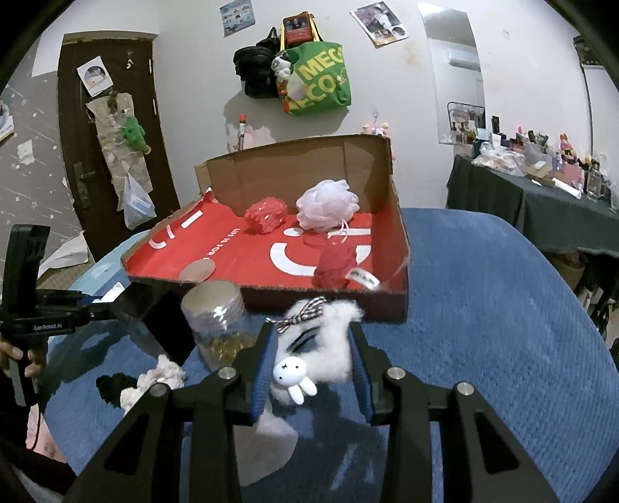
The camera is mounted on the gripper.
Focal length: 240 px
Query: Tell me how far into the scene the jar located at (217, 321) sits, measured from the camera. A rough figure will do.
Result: approx. 128mm
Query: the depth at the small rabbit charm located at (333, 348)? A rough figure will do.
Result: approx. 107mm
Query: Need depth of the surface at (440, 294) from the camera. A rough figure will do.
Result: approx. 214mm
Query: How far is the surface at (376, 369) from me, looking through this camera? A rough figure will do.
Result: approx. 80mm
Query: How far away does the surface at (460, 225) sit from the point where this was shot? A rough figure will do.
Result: approx. 336mm
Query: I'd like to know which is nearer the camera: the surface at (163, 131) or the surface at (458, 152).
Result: the surface at (458, 152)
